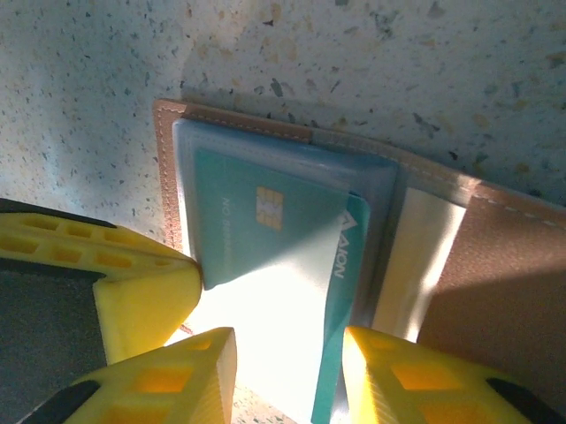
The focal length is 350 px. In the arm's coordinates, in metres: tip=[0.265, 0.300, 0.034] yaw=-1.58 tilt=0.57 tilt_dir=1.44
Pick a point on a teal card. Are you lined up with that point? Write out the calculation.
Teal card: at (340, 292)
Where the gripper would land: (302, 329)
Gap right in the image ~ 0.012 m
Gap up in the image ~ 0.016 m
Image right, in the arm's axes = (cos(yaw), sin(yaw)) = (cos(-1.58), sin(-1.58)) = (-0.009, -1.000)
Image up, in the arm's axes = (-sin(yaw), cos(yaw)) = (1.000, -0.009)
Move = gap right * image right + gap up * image up = 0.012 * (-0.009, -1.000) + 0.016 * (1.000, -0.009) = (0.016, -0.012) m
Target = tip + move = (0.265, 0.300) + (0.016, -0.012) = (0.281, 0.288) m
Distance to move = sqrt(0.016**2 + (-0.012)**2) = 0.02000 m
Lined up (within 0.02 m)? 0.02000 >= 0.02, so no
